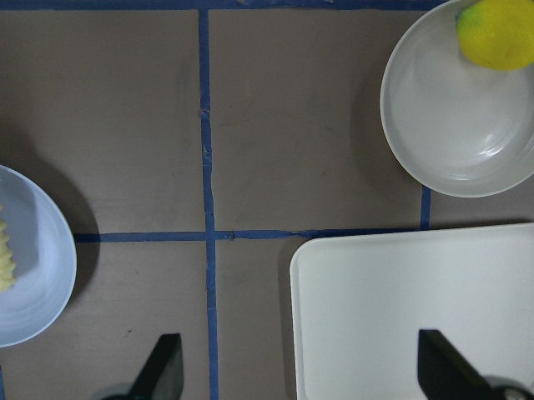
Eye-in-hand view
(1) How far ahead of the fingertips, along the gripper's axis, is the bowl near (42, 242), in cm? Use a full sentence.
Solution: Looking down the gripper's axis, the fingertips are behind the bowl near (42, 242) by 25.5 centimeters.
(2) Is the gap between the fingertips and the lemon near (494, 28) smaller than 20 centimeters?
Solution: no
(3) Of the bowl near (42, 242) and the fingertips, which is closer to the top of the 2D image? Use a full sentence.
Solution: The bowl near (42, 242) is nearer the top of the 2D image than the fingertips.
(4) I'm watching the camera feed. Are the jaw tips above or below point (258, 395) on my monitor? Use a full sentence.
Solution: In the picture, the jaw tips are above point (258, 395).
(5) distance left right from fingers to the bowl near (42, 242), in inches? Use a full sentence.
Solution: The lateral offset of the bowl near (42, 242) from the gripper fingertips is 10.1 inches left.
